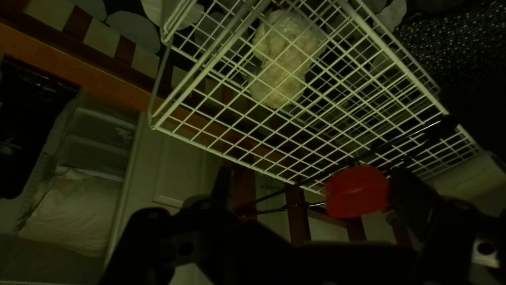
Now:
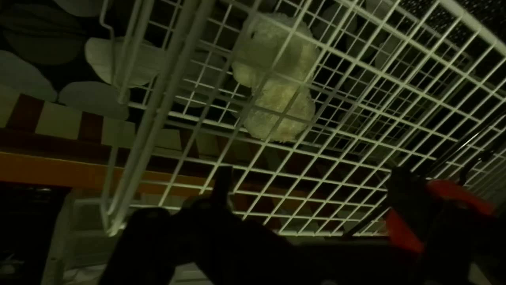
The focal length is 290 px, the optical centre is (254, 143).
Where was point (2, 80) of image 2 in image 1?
out of view
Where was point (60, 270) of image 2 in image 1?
[51, 164]
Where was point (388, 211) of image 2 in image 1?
[329, 177]
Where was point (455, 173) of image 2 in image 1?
[383, 165]
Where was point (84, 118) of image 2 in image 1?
[120, 41]
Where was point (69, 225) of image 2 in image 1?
[67, 128]
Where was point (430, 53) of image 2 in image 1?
[374, 78]
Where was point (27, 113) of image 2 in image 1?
[79, 24]
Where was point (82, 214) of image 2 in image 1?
[80, 122]
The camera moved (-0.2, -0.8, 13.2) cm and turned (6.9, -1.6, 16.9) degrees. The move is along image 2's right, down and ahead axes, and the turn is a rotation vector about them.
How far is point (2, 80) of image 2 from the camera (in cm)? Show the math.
Match in image 1: out of view, so can't triangulate
Estimated depth ≈ 49.1 cm
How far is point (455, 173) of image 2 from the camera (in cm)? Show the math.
Match in image 1: (383, 165)
Lens distortion: small
Corrected for the turn = (383, 165) rotated by (-6.9, 1.6, -16.9) degrees = (400, 160)
Shift in x = 400 − 455 = -55 px
Pixels from centre = 400 − 254 = 146 px
Depth = (focal length × move right − pixels from centre × move ahead) / shift = (290 × (-0.2) − 146 × 13.2) / (-55) = (-58 − 1927.2) / (-55) = -1985.2 / (-55) = 36.1 cm
